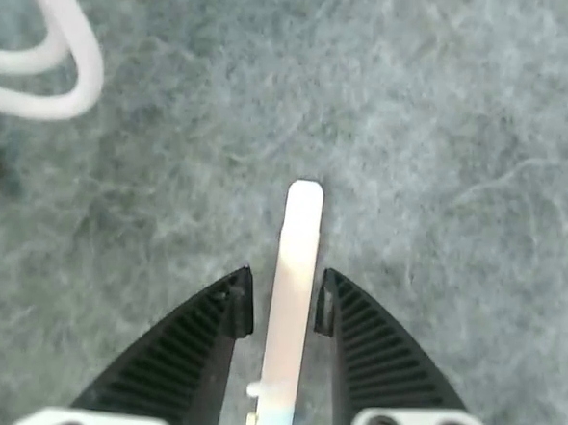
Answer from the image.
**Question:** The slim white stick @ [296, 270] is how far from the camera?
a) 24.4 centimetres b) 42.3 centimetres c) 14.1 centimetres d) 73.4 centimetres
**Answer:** c)

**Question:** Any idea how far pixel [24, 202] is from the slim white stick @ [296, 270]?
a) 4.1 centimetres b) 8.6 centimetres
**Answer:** b)

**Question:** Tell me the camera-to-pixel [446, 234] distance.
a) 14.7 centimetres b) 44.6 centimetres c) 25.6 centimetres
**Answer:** a)

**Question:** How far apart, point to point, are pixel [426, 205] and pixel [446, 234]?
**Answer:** 1.2 centimetres

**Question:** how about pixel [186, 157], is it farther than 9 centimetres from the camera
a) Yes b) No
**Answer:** a)

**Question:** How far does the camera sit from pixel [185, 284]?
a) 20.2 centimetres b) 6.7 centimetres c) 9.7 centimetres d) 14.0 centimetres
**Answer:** d)

